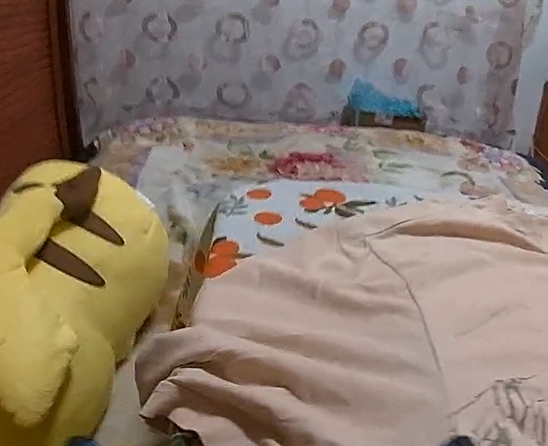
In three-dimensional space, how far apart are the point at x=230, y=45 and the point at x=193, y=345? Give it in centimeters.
191.7 centimeters

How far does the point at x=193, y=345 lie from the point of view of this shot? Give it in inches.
8.1 inches

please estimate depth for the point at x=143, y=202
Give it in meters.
0.551 meters

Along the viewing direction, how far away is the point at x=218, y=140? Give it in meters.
1.287 meters

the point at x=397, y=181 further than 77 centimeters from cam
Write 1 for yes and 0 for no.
1

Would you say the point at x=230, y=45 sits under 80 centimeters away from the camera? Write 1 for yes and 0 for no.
0

